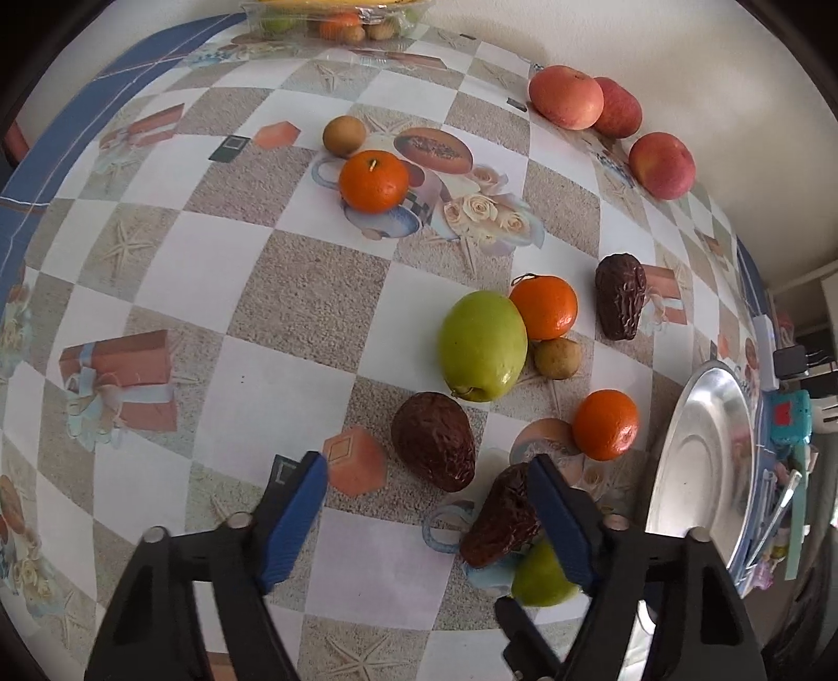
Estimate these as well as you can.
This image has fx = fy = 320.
### I'm curious how wide the green fruit at column 481, row 346 is. In mm, please.
38 millimeters

### Camera distance of the brown fruit at column 344, row 133 in mm?
143 millimeters

